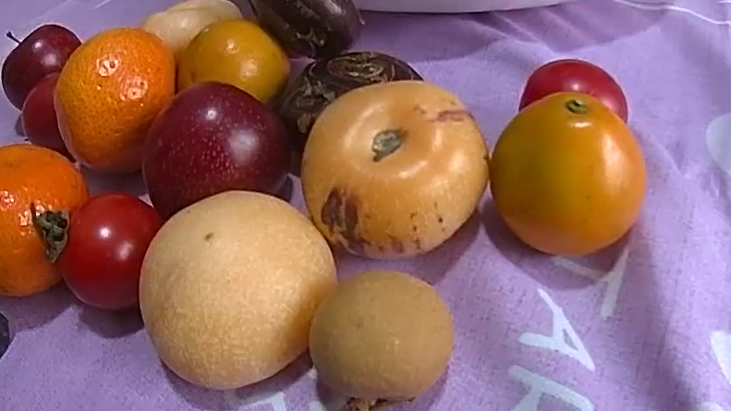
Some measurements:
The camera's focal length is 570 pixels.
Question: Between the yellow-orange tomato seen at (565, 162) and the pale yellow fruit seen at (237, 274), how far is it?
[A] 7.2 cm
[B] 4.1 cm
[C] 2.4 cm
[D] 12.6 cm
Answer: [A] 7.2 cm

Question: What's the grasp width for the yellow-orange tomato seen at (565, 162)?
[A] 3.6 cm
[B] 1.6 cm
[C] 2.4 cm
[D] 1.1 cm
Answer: [A] 3.6 cm

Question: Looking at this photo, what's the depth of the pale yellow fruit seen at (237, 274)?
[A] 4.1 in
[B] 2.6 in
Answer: [A] 4.1 in

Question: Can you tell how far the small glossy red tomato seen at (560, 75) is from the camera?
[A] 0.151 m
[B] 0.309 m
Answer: [A] 0.151 m

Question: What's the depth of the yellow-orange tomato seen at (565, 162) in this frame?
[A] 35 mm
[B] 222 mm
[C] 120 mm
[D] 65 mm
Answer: [C] 120 mm

